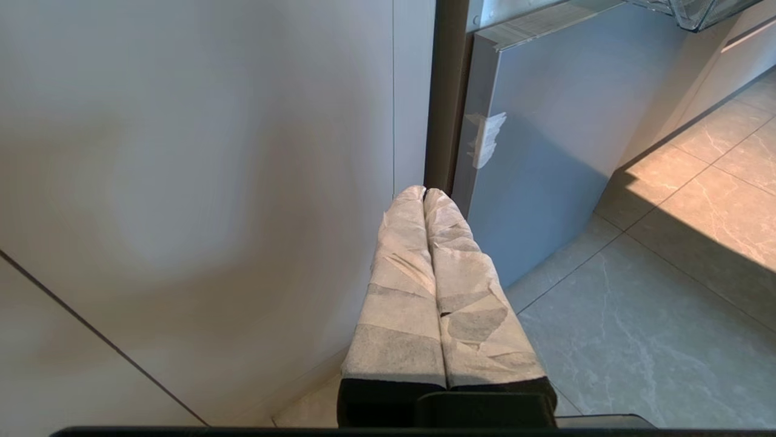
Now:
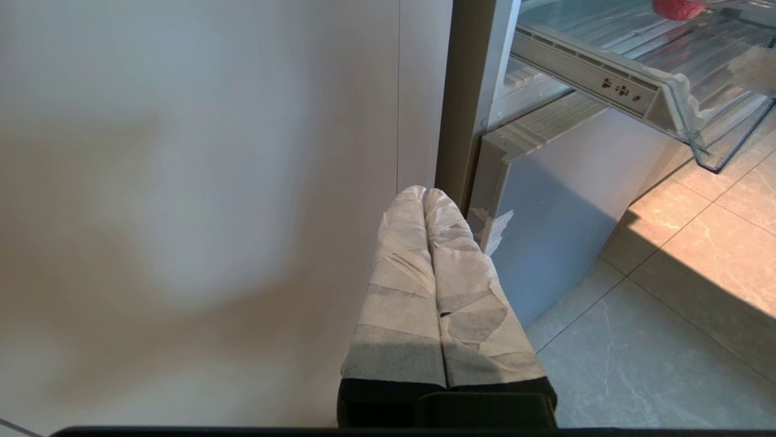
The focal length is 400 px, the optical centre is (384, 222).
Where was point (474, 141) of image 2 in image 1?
[467, 41]
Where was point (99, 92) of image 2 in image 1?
out of view
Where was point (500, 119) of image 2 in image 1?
[492, 20]
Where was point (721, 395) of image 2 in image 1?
[715, 337]
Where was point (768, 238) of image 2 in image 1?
[765, 197]
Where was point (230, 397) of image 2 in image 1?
[235, 299]
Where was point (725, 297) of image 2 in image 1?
[721, 250]
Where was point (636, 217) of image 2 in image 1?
[634, 178]
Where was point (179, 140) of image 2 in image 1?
out of view
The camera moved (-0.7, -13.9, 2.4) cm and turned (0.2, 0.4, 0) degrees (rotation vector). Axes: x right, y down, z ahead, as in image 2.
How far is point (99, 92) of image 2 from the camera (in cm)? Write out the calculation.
Same point in image 1: out of view, so can't triangulate
Depth by eye ≈ 25.3 cm
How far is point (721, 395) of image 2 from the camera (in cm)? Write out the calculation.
Same point in image 1: (715, 337)
Lens distortion: small
Corrected for the turn = (715, 337) rotated by (-0.2, -0.4, 0) degrees = (711, 338)
Shift in y = 338 - 395 = -57 px
Pixels from centre = 338 - 222 = 116 px
Depth = (focal length · move down - pixels from centre · move ahead) / shift = (400 · (-13.9) - 116 · 2.4) / (-57) = (-5560 - 278.4) / (-57) = -5838.4 / (-57) = 102.4 cm
